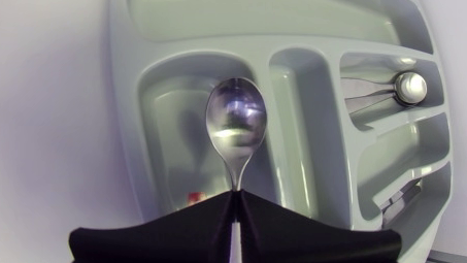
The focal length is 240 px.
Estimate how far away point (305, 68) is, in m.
0.140
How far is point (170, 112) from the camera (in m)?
0.131
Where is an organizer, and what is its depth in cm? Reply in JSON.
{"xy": [141, 167], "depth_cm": 9.8}
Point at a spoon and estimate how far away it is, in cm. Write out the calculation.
Position in the image: (235, 125)
Opposite edges: (208, 134), (265, 134)
Span in the image = 265 - 208 = 57 px
Physical span: about 2.4 cm
Distance from the camera = focal length * physical span / span in the image = 240 * 2.4 / 57 = 10.1 cm
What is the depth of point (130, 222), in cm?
12.1
